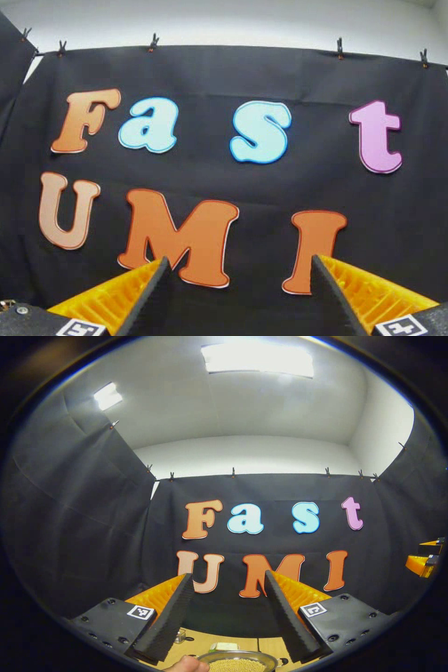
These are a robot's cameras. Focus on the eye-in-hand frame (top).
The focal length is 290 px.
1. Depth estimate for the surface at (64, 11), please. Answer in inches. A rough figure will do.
It's roughly 79 inches from the lens.
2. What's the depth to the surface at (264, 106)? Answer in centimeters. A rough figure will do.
Looks like 90 centimeters.
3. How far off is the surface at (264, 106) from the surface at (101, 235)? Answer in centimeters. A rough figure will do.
69 centimeters or so.
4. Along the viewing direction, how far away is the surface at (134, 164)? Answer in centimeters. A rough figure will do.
Depth: 91 centimeters.
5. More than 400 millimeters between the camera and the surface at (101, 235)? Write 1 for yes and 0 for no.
1
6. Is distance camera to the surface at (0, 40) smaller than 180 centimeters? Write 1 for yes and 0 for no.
1
